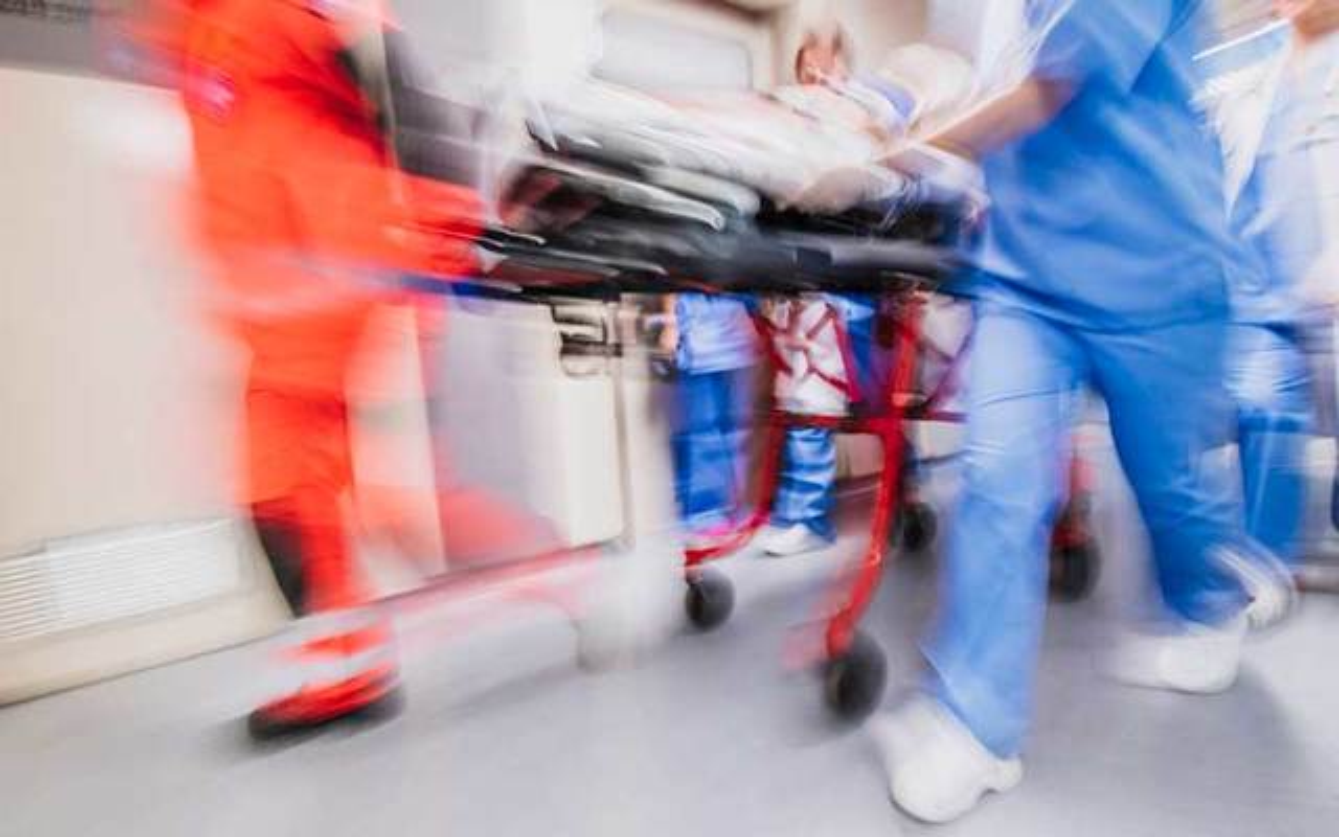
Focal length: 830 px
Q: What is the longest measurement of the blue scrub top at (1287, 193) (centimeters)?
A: 73 cm.
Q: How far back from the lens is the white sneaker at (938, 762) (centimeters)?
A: 141 cm.
